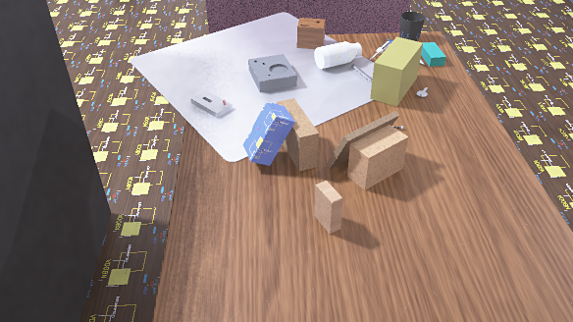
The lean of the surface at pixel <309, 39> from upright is 0 degrees.
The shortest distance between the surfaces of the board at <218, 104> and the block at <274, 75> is 8cm.
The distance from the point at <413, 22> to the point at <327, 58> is 24cm.
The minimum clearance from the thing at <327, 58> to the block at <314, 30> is 5cm.
